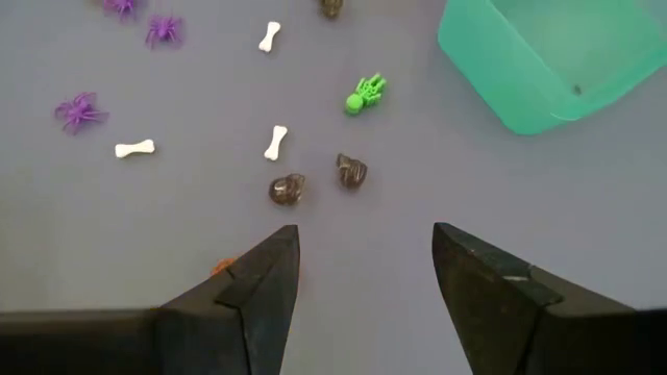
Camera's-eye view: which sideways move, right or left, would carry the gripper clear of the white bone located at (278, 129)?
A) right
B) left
A
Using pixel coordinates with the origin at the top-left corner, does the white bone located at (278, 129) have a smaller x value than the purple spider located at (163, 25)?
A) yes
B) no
B
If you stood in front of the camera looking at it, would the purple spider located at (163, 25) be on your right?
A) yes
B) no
A
